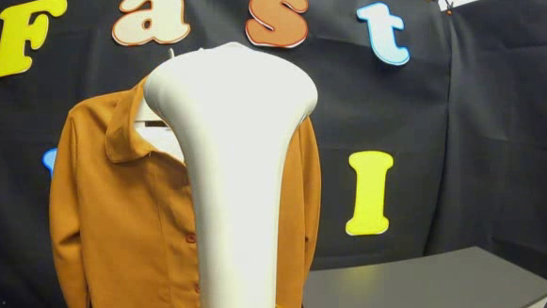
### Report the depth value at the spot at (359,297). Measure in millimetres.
It's about 487 mm away.

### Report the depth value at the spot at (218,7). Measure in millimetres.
It's about 868 mm away.

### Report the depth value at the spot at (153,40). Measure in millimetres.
It's about 812 mm away.

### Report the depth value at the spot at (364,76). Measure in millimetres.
It's about 990 mm away.

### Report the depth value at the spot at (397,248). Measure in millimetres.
It's about 1064 mm away.

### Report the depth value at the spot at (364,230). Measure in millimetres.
It's about 1019 mm away.

